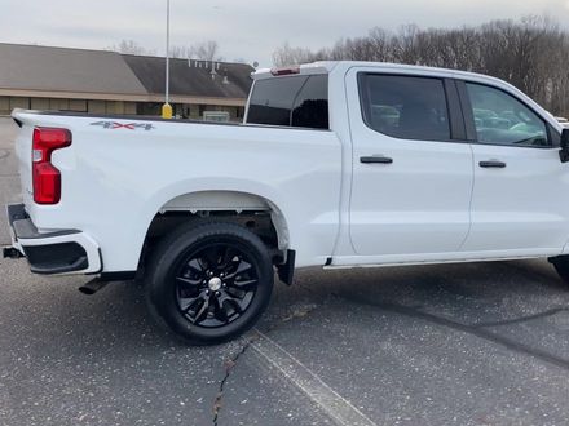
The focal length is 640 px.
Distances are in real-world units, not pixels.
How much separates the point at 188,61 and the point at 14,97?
18.0 m

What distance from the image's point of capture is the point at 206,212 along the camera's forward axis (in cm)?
461

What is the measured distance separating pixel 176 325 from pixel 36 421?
112 centimetres

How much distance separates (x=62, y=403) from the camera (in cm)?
364

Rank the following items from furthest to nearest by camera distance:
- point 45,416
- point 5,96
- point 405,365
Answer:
1. point 5,96
2. point 405,365
3. point 45,416

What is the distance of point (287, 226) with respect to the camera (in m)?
4.58

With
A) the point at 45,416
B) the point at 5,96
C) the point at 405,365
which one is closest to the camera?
the point at 45,416

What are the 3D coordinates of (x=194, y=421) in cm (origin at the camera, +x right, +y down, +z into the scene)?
(-48, 113, 348)

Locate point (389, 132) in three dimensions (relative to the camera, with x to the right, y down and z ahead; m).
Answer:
(0.80, -0.62, 4.85)

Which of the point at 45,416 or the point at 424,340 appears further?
the point at 424,340

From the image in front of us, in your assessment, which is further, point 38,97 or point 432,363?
point 38,97

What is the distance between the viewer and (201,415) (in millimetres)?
3551

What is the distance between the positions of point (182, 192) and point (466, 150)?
231cm

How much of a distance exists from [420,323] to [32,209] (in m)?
2.98

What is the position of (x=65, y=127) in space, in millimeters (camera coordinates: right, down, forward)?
(-1311, -515, 3862)

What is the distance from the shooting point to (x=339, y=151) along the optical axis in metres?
4.62

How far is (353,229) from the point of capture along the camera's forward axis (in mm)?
4756

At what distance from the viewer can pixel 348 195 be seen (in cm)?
470

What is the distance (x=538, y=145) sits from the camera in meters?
5.44

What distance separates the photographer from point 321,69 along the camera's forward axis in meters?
4.96

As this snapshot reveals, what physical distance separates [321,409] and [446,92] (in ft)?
9.27

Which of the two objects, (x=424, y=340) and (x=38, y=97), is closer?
(x=424, y=340)

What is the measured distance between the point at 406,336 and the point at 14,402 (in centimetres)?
268
